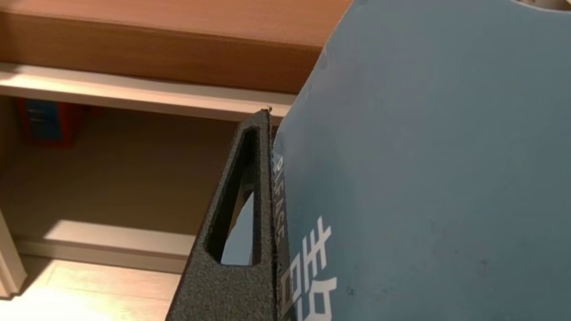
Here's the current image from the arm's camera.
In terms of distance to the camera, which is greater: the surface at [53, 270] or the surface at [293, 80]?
surface at [53, 270]
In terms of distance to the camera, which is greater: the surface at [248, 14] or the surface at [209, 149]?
surface at [209, 149]
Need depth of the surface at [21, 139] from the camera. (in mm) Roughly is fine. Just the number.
1010
